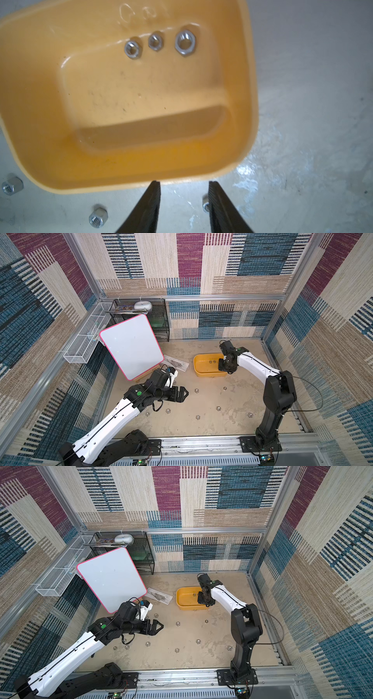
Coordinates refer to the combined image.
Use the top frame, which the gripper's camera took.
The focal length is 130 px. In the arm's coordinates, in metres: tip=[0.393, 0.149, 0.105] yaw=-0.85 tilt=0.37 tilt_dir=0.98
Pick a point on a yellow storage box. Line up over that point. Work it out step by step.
Yellow storage box: pixel (30, 100)
Going straight down, the gripper lands at: (188, 166)
Gap right in the image ≈ -0.187 m
Gap up in the image ≈ 0.058 m
Image right, in the arm's axes = (cos(yaw), sin(yaw)) = (cos(-0.85), sin(-0.85)) = (0.660, -0.751)
Image up, in the arm's axes = (-sin(yaw), cos(yaw)) = (0.751, 0.660)
Move = gap right × image right + gap up × image up = -0.187 × (0.660, -0.751) + 0.058 × (0.751, 0.660) = (-0.080, 0.179) m
New position = tip + move = (0.393, 0.149) + (-0.080, 0.179) = (0.313, 0.328) m
Distance to move = √((-0.080)² + 0.179²) = 0.196 m
Lined up already (within 0.02 m)? 0.196 ≥ 0.02, so no
